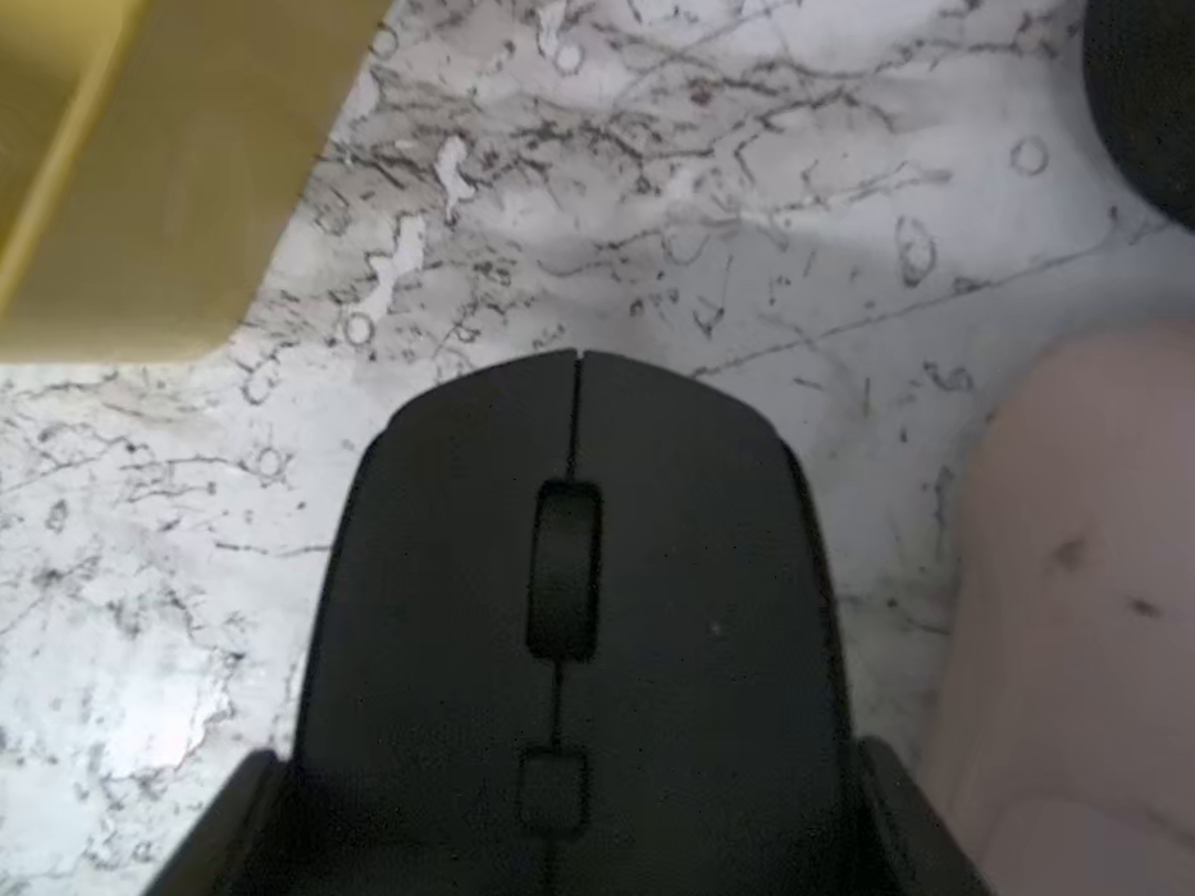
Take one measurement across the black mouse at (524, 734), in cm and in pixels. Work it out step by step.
Real size ≈ 5.2 cm
Endpoints: (297, 733), (848, 736)
Size in pixels = √((848 - 297)² + (736 - 733)²) = 551 px
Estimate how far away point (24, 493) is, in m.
0.156
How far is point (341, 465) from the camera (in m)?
0.149
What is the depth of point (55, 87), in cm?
15.9
